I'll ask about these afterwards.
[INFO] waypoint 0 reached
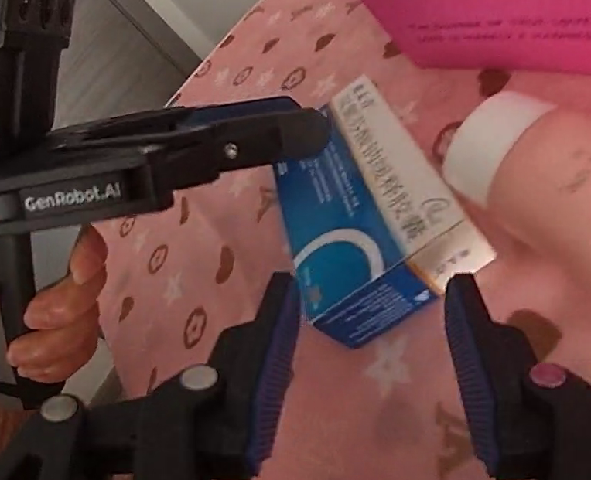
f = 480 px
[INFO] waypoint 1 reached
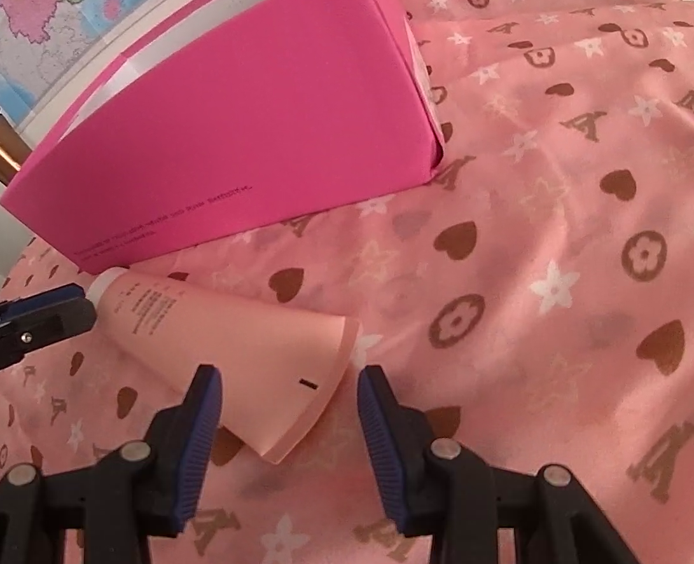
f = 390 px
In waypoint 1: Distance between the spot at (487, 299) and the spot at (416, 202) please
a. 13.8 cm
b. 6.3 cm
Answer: b
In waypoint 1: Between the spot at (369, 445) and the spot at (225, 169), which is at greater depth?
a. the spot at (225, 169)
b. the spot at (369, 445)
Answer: a
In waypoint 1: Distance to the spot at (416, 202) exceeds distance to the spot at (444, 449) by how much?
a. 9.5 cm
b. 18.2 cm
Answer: a
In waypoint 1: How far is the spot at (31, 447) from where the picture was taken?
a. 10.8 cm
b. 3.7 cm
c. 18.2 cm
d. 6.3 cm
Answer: c
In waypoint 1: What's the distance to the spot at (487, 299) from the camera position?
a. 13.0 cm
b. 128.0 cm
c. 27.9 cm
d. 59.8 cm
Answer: a
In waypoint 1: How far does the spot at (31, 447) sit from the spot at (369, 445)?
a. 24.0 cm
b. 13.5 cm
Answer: a
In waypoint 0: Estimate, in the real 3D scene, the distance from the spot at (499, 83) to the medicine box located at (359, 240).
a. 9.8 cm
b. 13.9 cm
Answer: a
